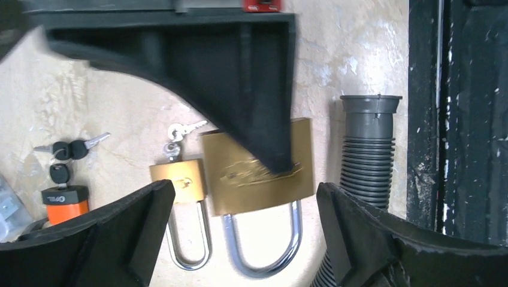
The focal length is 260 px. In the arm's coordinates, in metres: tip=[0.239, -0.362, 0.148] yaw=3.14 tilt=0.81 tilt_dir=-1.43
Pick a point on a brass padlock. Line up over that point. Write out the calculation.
Brass padlock: at (247, 189)
Spot straight below the gripper: (245, 186)
Gap right in the image: about 0.001 m
Gap up in the image: about -0.002 m
Image right, in the arm's axes = (cos(yaw), sin(yaw)) = (cos(3.14), sin(3.14)) = (-1.000, 0.002)
Image up, in the arm's axes = (-sin(yaw), cos(yaw)) = (-0.002, -1.000)
Move = gap right * image right + gap up * image up = 0.001 * (-1.000, 0.002) + (-0.002) * (-0.002, -1.000) = (-0.001, 0.002) m
Target = tip + move = (0.239, -0.362) + (-0.001, 0.002) = (0.238, -0.360) m
Distance to move = sqrt((-0.001)^2 + 0.002^2) = 0.002 m
Lined up already (within 0.02 m)? 0.002 < 0.02, so yes
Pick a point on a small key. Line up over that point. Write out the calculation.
Small key: at (59, 170)
Spot straight below the gripper: (245, 186)
Gap right in the image: about -0.239 m
Gap up in the image: about -0.011 m, after correcting for the viewing angle (in raw pixels, the point is above the landing spot)
Image right, in the arm's axes = (cos(yaw), sin(yaw)) = (cos(3.14), sin(3.14)) = (-1.000, 0.002)
Image up, in the arm's axes = (-sin(yaw), cos(yaw)) = (-0.002, -1.000)
Move = gap right * image right + gap up * image up = -0.239 * (-1.000, 0.002) + (-0.011) * (-0.002, -1.000) = (0.239, 0.011) m
Target = tip + move = (0.239, -0.362) + (0.239, 0.011) = (0.478, -0.351) m
Distance to move = sqrt(0.239^2 + 0.011^2) = 0.239 m
Lined up already (within 0.02 m)? 0.239 >= 0.02, so no
